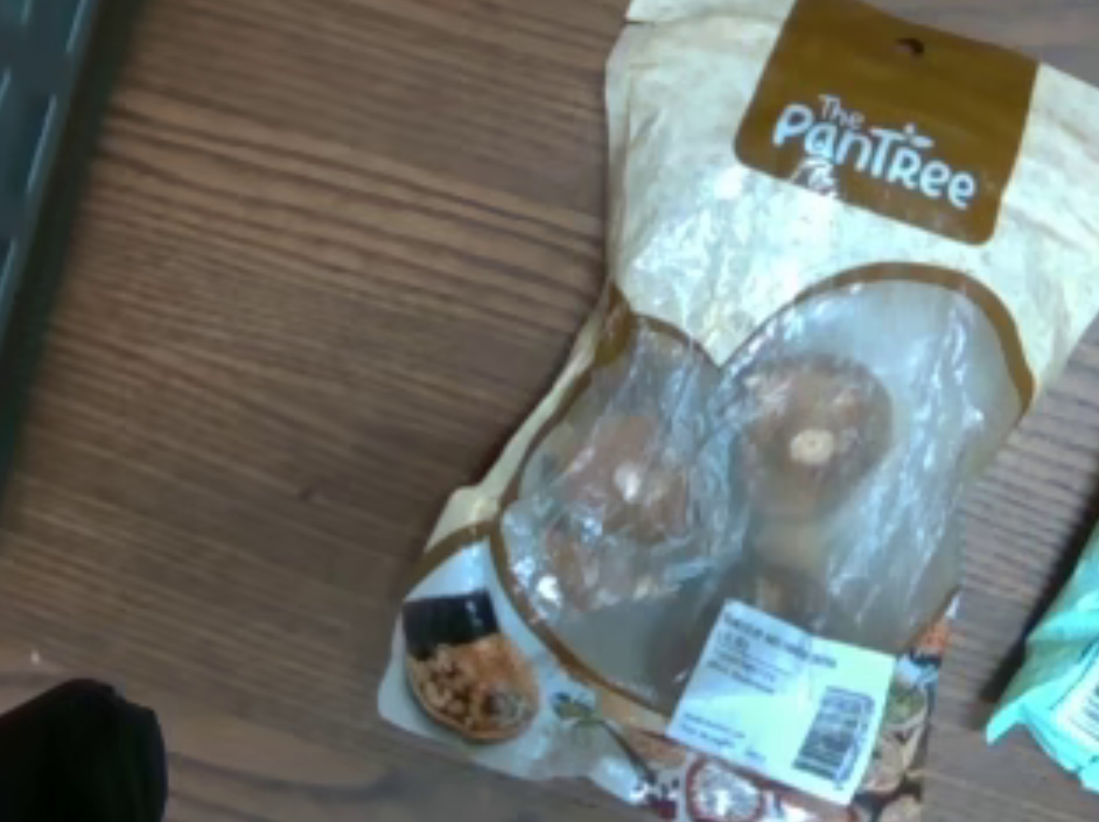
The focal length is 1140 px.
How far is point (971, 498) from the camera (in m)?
0.31
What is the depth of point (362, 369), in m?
0.32
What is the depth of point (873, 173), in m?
0.29
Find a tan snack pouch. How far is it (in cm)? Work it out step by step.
Position in the image: (883, 190)
Edges: (629, 802), (926, 28)
Apparent size = √((926 − 629)² + (802 − 28)²) = 829 px
Physical size ≈ 21.8 cm
Distance = focal length × physical size / apparent size = 1140 × 21.8 / 829 = 30.0 cm
